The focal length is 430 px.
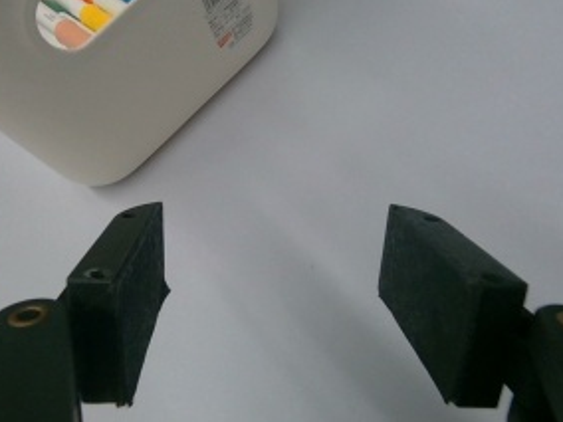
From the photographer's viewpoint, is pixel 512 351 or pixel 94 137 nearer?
pixel 512 351

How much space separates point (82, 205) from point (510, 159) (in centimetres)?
22.4

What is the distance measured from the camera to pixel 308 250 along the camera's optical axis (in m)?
0.202

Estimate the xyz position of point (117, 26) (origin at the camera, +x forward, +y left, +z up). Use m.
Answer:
(0.176, 0.070, 0.079)

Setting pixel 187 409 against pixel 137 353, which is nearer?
pixel 137 353

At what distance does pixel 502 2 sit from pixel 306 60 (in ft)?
0.345

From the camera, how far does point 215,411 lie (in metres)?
0.180

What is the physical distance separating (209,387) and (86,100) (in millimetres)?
139

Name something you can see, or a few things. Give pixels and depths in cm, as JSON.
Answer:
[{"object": "barcode sticker", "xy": [226, 4], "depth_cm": 21.2}, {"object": "oval handle cut-out", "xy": [82, 4], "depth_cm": 30.2}]

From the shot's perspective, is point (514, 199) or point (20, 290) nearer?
point (514, 199)

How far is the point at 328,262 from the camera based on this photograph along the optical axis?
0.198 meters

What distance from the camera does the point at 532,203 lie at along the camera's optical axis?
0.625 ft

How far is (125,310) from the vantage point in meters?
0.071

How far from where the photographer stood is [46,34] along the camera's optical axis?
0.300m

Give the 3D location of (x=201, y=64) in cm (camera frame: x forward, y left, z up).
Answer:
(22.3, 4.3, 7.8)

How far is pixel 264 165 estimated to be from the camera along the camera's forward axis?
228 mm

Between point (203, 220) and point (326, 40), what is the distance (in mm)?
130

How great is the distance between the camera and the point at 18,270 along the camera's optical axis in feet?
0.769
